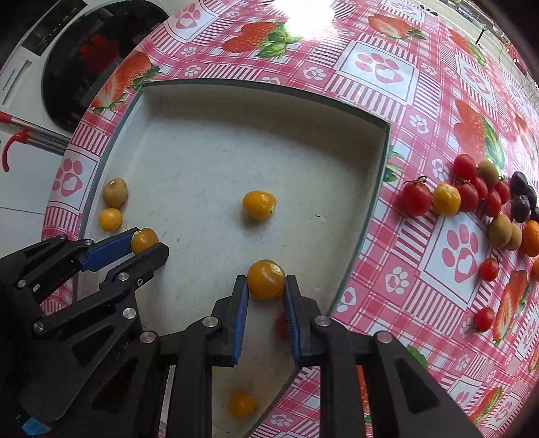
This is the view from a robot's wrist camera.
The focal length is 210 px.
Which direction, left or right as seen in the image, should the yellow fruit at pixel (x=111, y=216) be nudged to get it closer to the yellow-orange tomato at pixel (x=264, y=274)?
right
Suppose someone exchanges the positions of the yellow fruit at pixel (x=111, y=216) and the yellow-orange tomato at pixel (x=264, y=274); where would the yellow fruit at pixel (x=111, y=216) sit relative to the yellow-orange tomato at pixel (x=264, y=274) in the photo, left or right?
right
